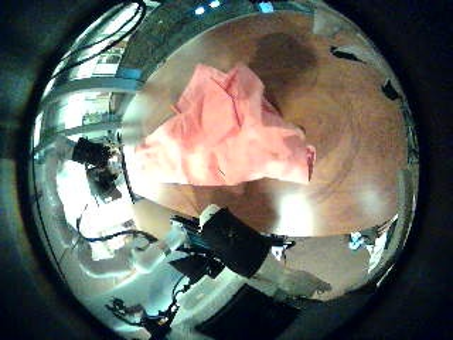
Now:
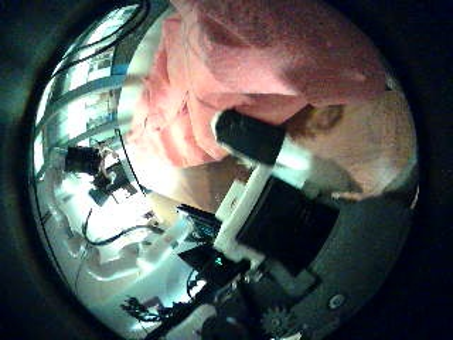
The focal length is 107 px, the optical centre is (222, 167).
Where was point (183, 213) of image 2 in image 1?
[177, 224]
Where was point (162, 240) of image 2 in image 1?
[154, 247]
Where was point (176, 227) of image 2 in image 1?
[170, 236]
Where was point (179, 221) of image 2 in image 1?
[172, 231]
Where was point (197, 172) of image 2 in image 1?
[207, 190]
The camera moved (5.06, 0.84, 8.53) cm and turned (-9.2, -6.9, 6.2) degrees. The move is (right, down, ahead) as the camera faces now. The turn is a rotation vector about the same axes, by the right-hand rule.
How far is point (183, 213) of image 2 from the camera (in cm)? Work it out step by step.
In image 1: (177, 224)
Lens distortion: too large to triangulate
Depth ≈ 51.2 cm
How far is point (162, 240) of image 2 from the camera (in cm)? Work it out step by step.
In image 1: (154, 247)
Lens distortion: too large to triangulate
Depth ≈ 39.6 cm
